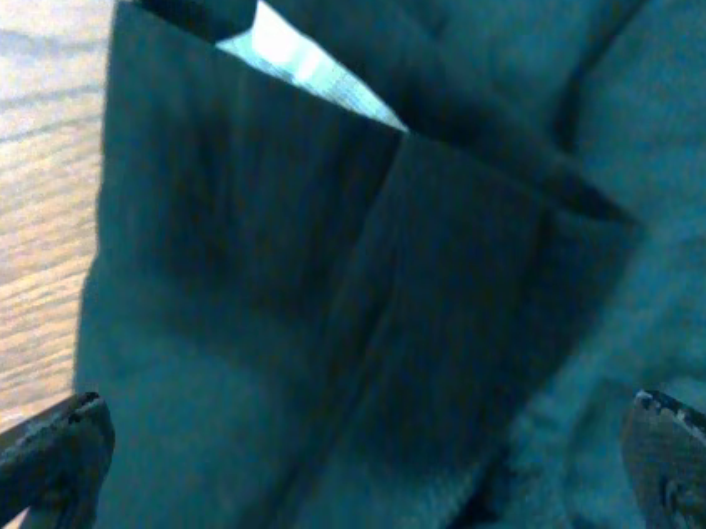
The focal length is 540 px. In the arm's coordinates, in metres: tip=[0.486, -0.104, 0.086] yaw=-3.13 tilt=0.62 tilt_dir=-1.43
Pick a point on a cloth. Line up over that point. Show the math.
Cloth: at (393, 304)
Going straight down, the gripper lands at: (389, 374)
Error right in the image: about 0.001 m
Error up in the image: about 0.022 m
Image right, in the arm's axes = (cos(yaw), sin(yaw)) = (cos(-3.13), sin(-3.13)) = (-1.000, -0.012)
Image up, in the arm's axes = (-sin(yaw), cos(yaw)) = (0.012, -1.000)
Move = error right * image right + error up * image up = 0.001 * (-1.000, -0.012) + 0.022 * (0.012, -1.000) = (-0.001, -0.022) m
Target = tip + move = (0.486, -0.104) + (-0.001, -0.022) = (0.485, -0.126) m
Length of the move = sqrt((-0.001)^2 + (-0.022)^2) = 0.022 m
Lined up before moving (within 0.02 m)? 0.022 >= 0.02, so no
